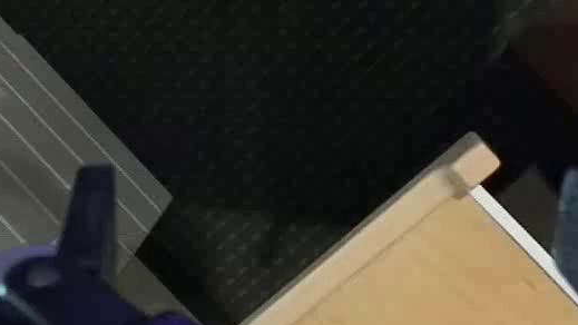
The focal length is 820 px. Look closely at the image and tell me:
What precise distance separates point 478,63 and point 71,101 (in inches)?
23.30

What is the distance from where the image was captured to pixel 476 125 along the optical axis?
1.25 meters

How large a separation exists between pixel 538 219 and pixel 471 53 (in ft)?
0.84

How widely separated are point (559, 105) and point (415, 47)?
219mm

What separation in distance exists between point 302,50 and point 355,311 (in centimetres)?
73.0

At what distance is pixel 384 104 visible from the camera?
49.16 inches

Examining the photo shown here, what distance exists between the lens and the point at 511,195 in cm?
120.7

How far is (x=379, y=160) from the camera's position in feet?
4.16

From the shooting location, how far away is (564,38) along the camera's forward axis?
98.4cm

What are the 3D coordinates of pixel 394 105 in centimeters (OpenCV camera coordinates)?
(15.6, -8.7, 124.8)

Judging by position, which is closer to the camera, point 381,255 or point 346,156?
point 381,255

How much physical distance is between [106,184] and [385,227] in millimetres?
412

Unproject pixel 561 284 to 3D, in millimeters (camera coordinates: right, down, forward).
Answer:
(167, 75, 539)

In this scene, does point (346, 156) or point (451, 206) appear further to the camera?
point (346, 156)

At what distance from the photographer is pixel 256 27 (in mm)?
1233

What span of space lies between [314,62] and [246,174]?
20.5 cm

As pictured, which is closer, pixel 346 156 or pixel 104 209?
pixel 104 209

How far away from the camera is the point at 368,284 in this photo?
0.55 metres

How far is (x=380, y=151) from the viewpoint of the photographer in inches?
49.76

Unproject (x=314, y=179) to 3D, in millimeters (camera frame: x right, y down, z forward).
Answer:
(37, 26, 1281)

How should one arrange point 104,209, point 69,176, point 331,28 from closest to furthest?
point 104,209
point 69,176
point 331,28

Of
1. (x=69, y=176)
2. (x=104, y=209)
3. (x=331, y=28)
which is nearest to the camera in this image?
(x=104, y=209)

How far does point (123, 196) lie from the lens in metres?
0.99
